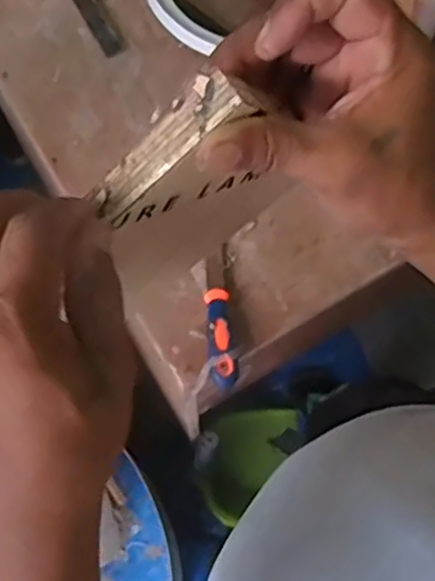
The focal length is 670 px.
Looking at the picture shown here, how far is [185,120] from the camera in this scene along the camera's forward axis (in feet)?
0.92

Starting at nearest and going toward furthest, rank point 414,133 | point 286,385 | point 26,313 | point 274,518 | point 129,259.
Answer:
point 26,313, point 414,133, point 274,518, point 129,259, point 286,385

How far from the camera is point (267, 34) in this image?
267 mm

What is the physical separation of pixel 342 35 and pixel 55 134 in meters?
0.56

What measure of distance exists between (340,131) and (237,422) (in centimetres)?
113.3

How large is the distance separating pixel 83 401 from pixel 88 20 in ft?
2.30

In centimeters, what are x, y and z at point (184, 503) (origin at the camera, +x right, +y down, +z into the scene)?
(-6.5, 42.1, 131.1)

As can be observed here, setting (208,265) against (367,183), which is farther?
(208,265)

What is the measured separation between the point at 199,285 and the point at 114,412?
1.538ft

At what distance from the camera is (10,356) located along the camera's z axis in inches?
9.22

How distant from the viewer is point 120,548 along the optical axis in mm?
1341

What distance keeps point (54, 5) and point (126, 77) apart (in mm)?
145

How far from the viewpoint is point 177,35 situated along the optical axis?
79.5 cm

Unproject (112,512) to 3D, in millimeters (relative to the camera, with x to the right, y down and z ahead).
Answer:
(-216, 455, 1351)

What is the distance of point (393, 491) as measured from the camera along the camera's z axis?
0.31 metres

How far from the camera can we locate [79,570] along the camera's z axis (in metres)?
0.26

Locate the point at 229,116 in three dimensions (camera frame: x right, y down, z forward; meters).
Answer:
(0.005, -0.070, 0.270)

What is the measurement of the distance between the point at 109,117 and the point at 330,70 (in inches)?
20.61

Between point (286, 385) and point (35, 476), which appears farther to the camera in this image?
point (286, 385)

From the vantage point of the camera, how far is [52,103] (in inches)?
30.22

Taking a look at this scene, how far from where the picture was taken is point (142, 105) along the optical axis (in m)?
0.79

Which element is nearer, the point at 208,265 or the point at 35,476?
the point at 35,476

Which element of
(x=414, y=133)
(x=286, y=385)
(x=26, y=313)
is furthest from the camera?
(x=286, y=385)
